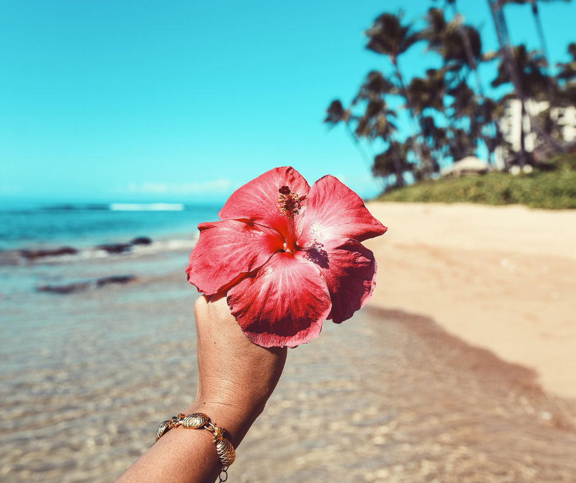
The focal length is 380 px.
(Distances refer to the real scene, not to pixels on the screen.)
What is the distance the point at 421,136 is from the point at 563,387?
134 ft

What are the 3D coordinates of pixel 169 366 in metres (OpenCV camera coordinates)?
(-1.49, 1.56, 4.76)

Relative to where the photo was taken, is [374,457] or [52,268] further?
[52,268]

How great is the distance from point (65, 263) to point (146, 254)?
125 inches

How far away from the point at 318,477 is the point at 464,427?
1458mm

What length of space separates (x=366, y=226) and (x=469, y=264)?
8.51m

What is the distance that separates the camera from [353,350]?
5246 mm

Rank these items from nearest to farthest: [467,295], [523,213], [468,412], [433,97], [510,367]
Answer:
[468,412], [510,367], [467,295], [523,213], [433,97]

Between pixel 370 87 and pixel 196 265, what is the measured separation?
3876 centimetres

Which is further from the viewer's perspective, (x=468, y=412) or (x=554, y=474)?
(x=468, y=412)

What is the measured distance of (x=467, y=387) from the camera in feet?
13.7

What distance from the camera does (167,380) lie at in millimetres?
4355

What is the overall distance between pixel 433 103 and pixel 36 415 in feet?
118

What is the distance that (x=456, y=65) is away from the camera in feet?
102

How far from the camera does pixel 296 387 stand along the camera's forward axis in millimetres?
4173

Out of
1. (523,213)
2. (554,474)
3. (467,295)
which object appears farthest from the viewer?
(523,213)

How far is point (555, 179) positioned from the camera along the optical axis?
13.7 metres

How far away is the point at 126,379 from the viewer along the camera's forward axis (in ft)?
14.5

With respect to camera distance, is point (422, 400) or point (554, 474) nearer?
point (554, 474)

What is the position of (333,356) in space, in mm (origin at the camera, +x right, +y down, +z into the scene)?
(608, 1521, 5027)

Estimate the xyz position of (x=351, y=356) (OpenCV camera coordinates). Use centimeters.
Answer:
(85, 153, 505)

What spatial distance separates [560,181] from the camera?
12977mm

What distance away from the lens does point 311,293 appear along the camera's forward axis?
0.69 metres
